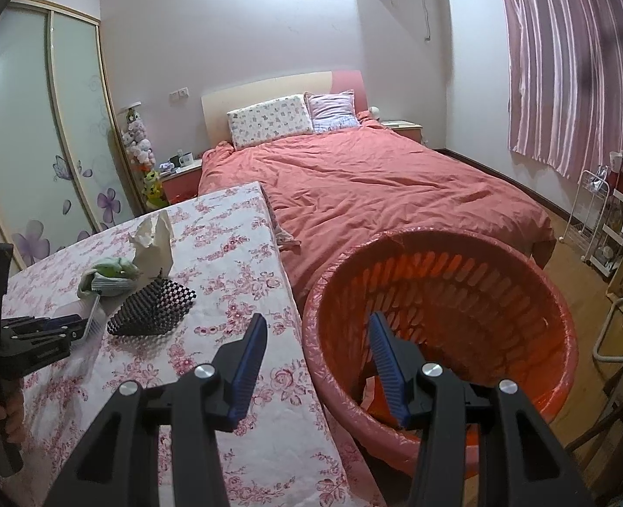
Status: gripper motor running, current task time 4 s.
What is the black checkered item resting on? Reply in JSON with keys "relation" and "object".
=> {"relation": "on", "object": "table with floral cloth"}
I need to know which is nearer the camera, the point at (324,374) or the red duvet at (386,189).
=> Measured from the camera, the closer of the point at (324,374) and the red duvet at (386,189) is the point at (324,374).
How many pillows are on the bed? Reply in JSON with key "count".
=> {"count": 2}
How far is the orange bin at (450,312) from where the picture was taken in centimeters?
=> From the viewpoint of this photo, the orange bin at (450,312) is 35.1 cm away.
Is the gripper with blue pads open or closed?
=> It is open.
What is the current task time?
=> 4 s
